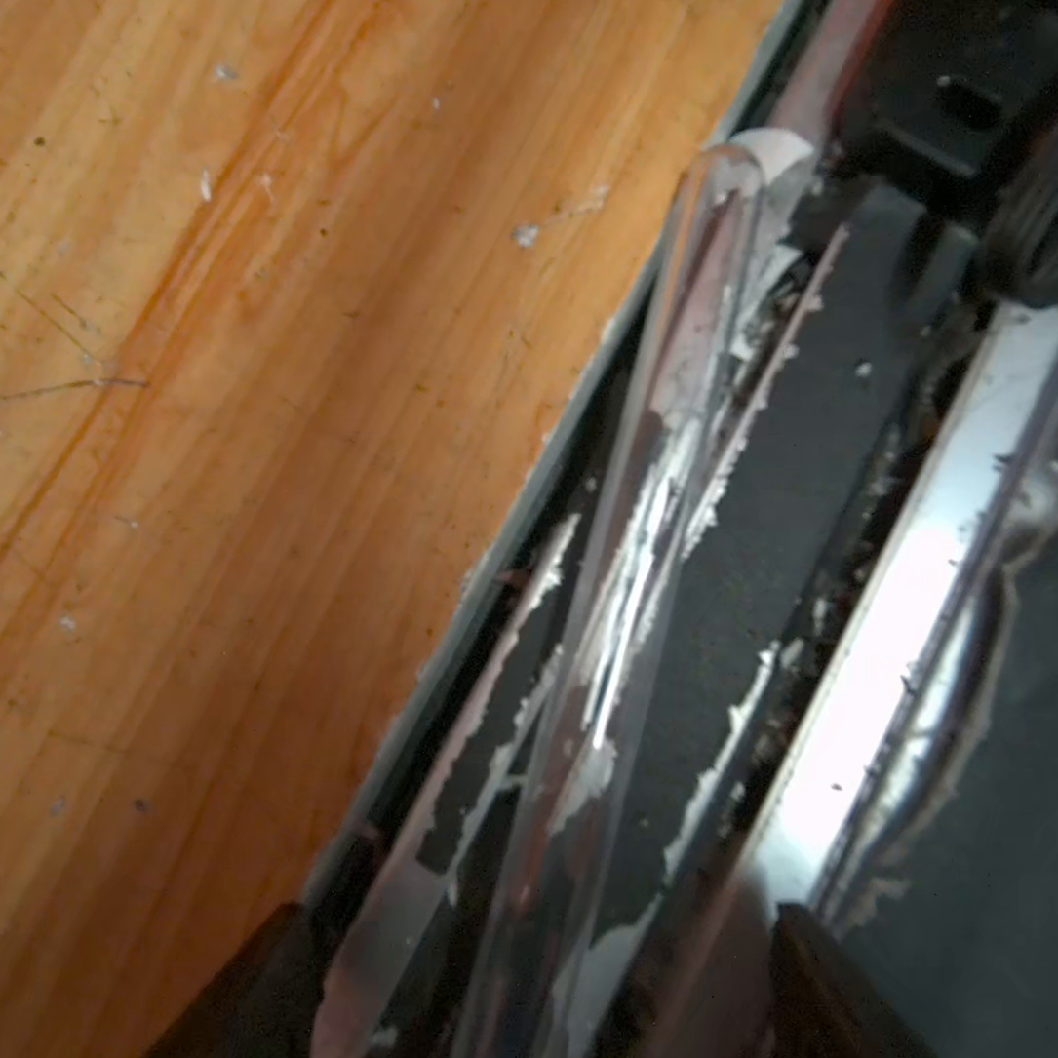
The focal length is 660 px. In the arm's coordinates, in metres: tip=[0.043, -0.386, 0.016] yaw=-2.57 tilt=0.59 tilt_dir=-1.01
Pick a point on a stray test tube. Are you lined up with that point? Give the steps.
Stray test tube: pixel (650, 489)
Spot straight below the gripper: (545, 924)
Offset right in the picture ~ 0.017 m
Offset up in the picture ~ 0.063 m
Picture right, in the arm's axes = (cos(yaw), sin(yaw)) = (cos(-2.57), sin(-2.57)) = (-0.841, -0.541)
Picture up, in the arm's axes = (-sin(yaw), cos(yaw)) = (0.541, -0.841)
Move = offset right * picture right + offset up * picture up = 0.017 * (-0.841, -0.541) + 0.063 * (0.541, -0.841) = (0.020, -0.062) m
Target = tip + move = (0.043, -0.386) + (0.020, -0.062) = (0.063, -0.448) m
Distance to move = sqrt(0.020**2 + (-0.062)**2) = 0.065 m
Lined up (within 0.02 m)? 0.065 >= 0.02, so no
